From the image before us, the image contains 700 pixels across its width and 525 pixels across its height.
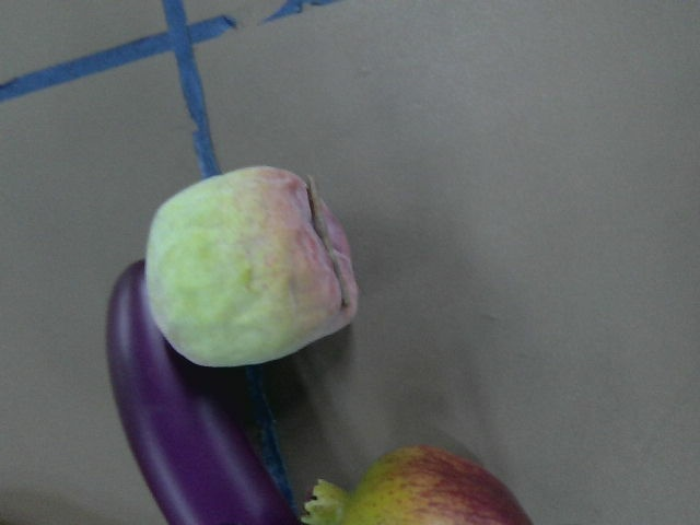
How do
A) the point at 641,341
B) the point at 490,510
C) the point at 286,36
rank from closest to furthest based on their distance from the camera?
the point at 490,510, the point at 641,341, the point at 286,36

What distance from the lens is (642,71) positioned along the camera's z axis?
22.2cm

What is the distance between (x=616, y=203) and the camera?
220 mm

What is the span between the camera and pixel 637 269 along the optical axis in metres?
0.22

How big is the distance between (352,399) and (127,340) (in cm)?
9.8

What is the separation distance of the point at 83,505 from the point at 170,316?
136mm

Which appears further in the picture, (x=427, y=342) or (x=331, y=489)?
(x=427, y=342)

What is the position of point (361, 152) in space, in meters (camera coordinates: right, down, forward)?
(0.005, -0.050, 0.232)

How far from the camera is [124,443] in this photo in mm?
235

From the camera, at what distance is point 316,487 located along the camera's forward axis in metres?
0.19

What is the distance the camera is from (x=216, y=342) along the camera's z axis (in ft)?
0.54

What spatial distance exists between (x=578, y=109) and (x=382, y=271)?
11.3 centimetres

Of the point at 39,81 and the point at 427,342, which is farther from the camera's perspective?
the point at 39,81

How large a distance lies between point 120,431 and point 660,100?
286 millimetres

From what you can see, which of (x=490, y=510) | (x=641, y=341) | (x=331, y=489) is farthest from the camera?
(x=641, y=341)

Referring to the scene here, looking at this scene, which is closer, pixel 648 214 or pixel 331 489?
pixel 331 489

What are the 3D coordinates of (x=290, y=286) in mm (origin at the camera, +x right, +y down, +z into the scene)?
(-19, 8, 158)

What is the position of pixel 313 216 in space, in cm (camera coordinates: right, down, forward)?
(-1.4, -1.6, 18.4)

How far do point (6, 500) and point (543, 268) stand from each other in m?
0.27

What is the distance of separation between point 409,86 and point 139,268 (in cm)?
14.3

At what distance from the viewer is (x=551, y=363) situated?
0.719 ft

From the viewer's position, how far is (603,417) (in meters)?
0.22

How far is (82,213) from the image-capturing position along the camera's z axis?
24.2 centimetres
